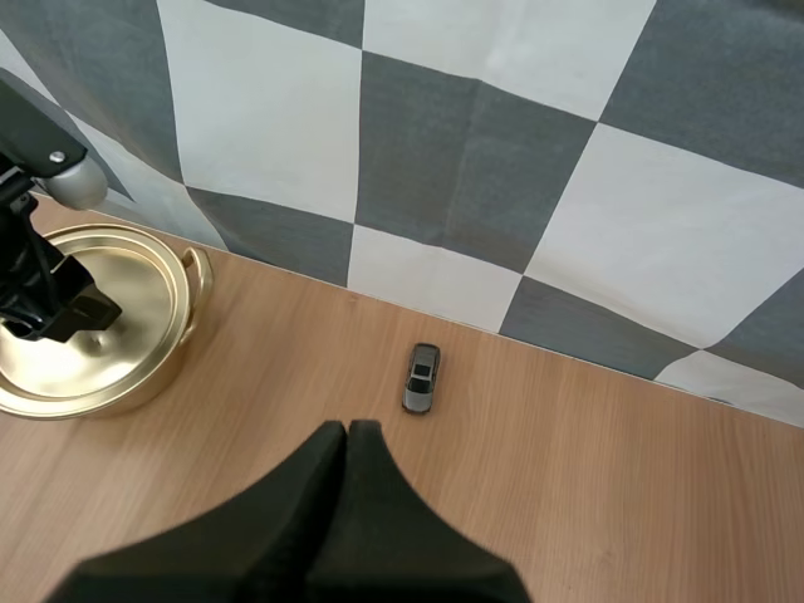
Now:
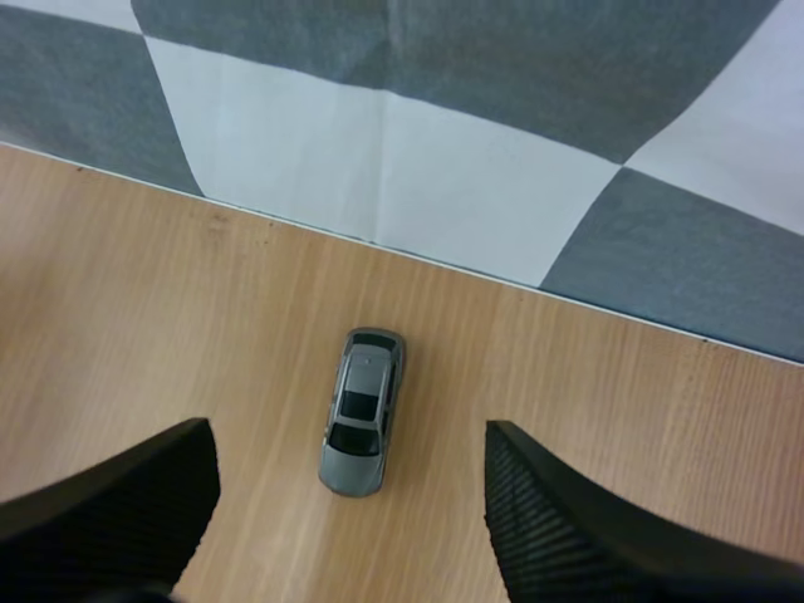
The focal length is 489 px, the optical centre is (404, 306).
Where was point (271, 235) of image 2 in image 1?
[377, 306]
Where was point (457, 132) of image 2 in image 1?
[465, 261]
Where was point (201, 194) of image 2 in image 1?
[346, 286]
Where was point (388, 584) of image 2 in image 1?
[431, 461]
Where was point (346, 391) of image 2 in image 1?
[416, 364]
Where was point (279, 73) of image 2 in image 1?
[403, 239]
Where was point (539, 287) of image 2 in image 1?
[498, 332]
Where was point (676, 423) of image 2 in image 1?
[563, 395]
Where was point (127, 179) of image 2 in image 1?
[311, 278]
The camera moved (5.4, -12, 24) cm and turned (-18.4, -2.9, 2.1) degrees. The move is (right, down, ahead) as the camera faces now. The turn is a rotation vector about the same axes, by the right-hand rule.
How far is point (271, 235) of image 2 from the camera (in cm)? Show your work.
Match in image 1: (377, 306)
Lens distortion: small
With the camera's turn undone = (377, 306) rotated by (18.4, 2.9, -2.1) degrees = (398, 144)
Shift in x = 398 − 271 = 127 px
Pixels from centre = 398 − 404 = -6 px
Depth = (focal length × move right − pixels from centre × move ahead) ÷ shift = (489 × 5.4 − (-6) × 24) ÷ 127 = (2640.6 − (-144)) ÷ 127 = 2784.6 ÷ 127 = 21.9 cm
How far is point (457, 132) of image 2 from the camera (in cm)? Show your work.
Match in image 1: (465, 261)
Lens distortion: small
With the camera's turn undone = (465, 261) rotated by (18.4, 2.9, -2.1) degrees = (492, 88)
Shift in y = 88 − 132 = -44 px
Pixels from centre = 88 − 306 = -218 px
Depth = (focal length × move down − pixels from centre × move ahead) ÷ shift = (489 × (-12) − (-218) × 24) ÷ (-44) = (-5868 − (-5232)) ÷ (-44) = -636 ÷ (-44) = 14.5 cm
